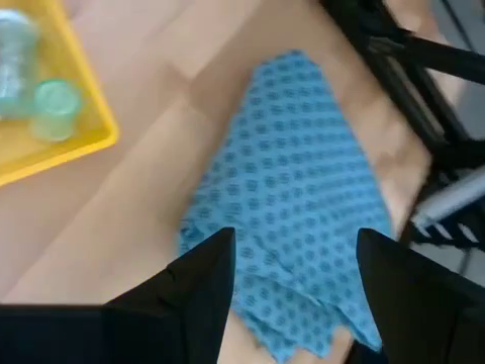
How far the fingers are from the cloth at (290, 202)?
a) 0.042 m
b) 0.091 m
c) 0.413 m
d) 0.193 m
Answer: d) 0.193 m
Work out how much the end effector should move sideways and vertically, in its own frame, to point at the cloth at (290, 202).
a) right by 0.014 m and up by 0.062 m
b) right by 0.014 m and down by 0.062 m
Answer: b) right by 0.014 m and down by 0.062 m
